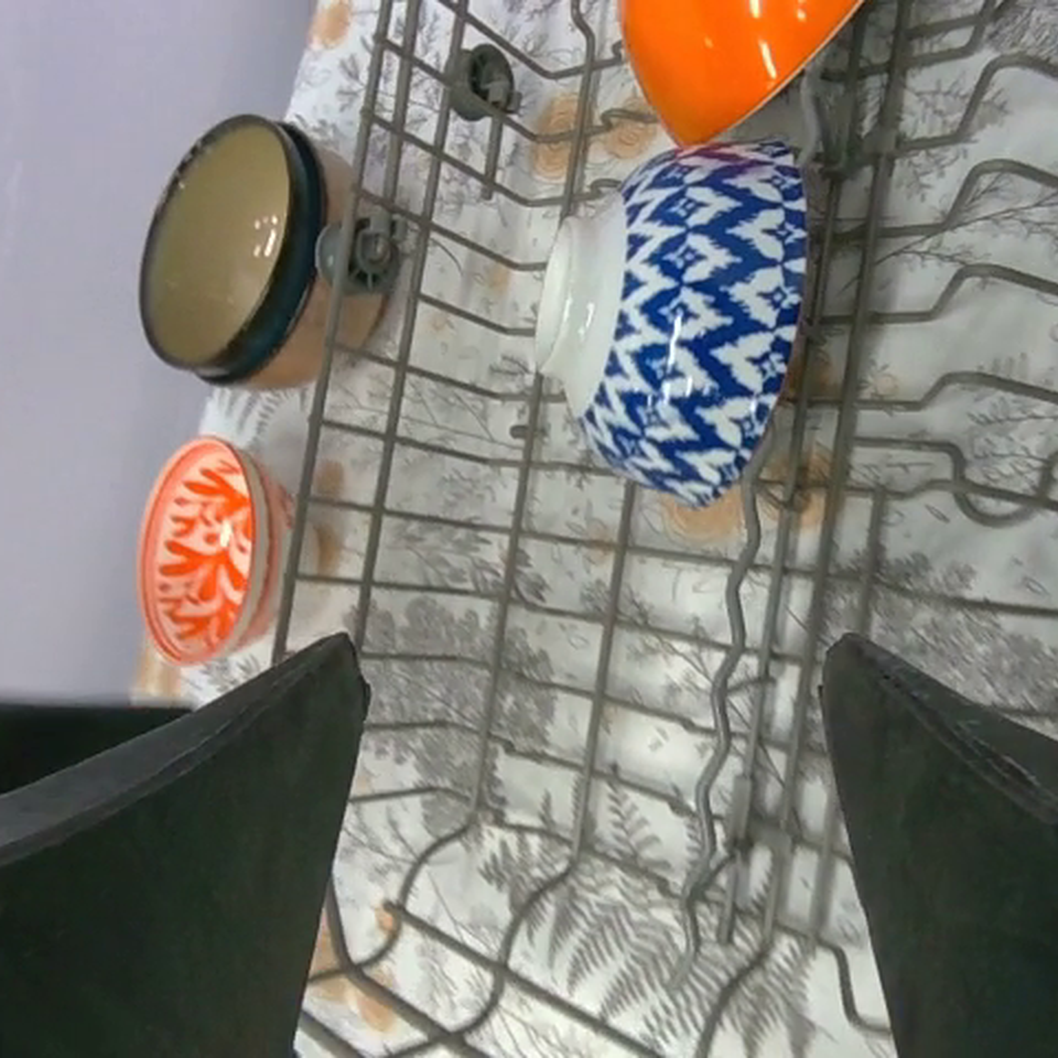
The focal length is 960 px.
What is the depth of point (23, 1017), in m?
0.063
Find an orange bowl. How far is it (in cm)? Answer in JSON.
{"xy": [719, 54], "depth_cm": 28.0}
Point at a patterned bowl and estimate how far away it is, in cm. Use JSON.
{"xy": [666, 320], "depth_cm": 25.7}
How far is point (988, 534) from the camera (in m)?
0.286
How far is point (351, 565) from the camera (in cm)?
48.5
